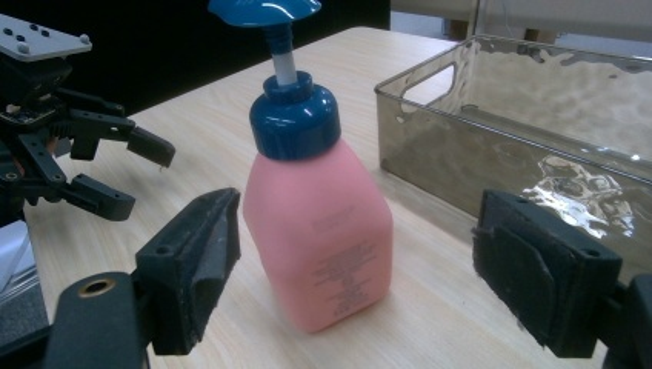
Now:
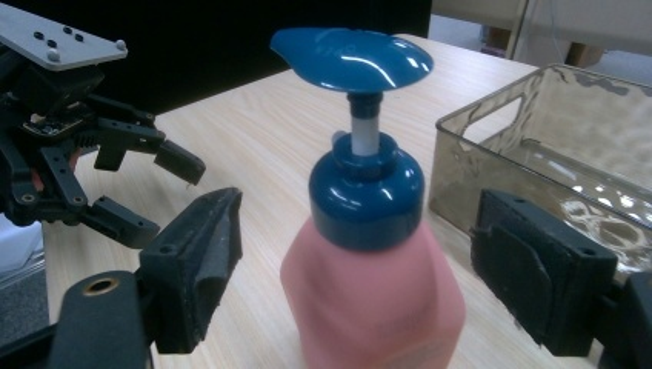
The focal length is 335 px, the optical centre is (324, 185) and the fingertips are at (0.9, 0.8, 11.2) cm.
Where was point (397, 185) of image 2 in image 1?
[315, 106]
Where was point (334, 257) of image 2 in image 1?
[276, 171]
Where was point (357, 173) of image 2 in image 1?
[284, 99]
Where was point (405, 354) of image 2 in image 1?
[342, 251]
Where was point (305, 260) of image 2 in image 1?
[257, 184]
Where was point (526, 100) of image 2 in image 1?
[459, 69]
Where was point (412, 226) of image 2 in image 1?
[332, 139]
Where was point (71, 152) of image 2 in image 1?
[47, 140]
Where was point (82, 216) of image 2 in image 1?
[62, 191]
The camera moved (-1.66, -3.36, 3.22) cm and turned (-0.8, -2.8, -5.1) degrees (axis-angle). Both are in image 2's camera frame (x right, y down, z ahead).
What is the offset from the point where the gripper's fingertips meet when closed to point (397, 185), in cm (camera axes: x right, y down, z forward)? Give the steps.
In image 1: (315, 106)
Lens distortion: small
Corrected for the turn = (315, 106) rotated by (0.8, 2.8, 5.1) degrees = (339, 101)
Disparity in y = 101 - 185 = -84 px
Pixels from centre = 101 - 185 = -84 px
Depth = (focal length · move down - pixels from centre · move ahead) / disparity = (335 · (-3.36) - (-84) · 3.22) / (-84) = (-1125.6 - (-270.48)) / (-84) = -855.12 / (-84) = 10.2 cm
Right of the camera = (x - centre x) · depth / focal length = (397 - 324) · 10.2 / 335 = 2.2 cm
Down from the camera = (y - centre y) · depth / focal length = (185 - 185) · 10.2 / 335 = 0.0 cm
From the fingertips = (right, down, depth) - fingertips = (2.2, 0.0, 10.2) - (0.9, 0.8, 11.2) = (1.3, -0.8, -1.0) cm
Between the fingers? maybe
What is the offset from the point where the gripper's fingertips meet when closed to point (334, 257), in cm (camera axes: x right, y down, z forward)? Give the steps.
In image 1: (276, 171)
Lens distortion: small
Corrected for the turn = (276, 171) rotated by (0.8, 2.8, 5.1) degrees = (294, 163)
Disparity in y = 163 - 257 = -94 px
Pixels from centre = 163 - 185 = -22 px
Depth = (focal length · move down - pixels from centre · move ahead) / disparity = (335 · (-3.36) - (-22) · 3.22) / (-94) = (-1125.6 - (-70.84)) / (-94) = -1054.76 / (-94) = 11.2 cm
Right of the camera = (x - centre x) · depth / focal length = (334 - 324) · 11.2 / 335 = 0.3 cm
Down from the camera = (y - centre y) · depth / focal length = (257 - 185) · 11.2 / 335 = 2.4 cm
From the fingertips = (right, down, depth) - fingertips = (0.3, 2.4, 11.2) - (0.9, 0.8, 11.2) = (-0.6, 1.6, 0.0) cm
Between the fingers? maybe
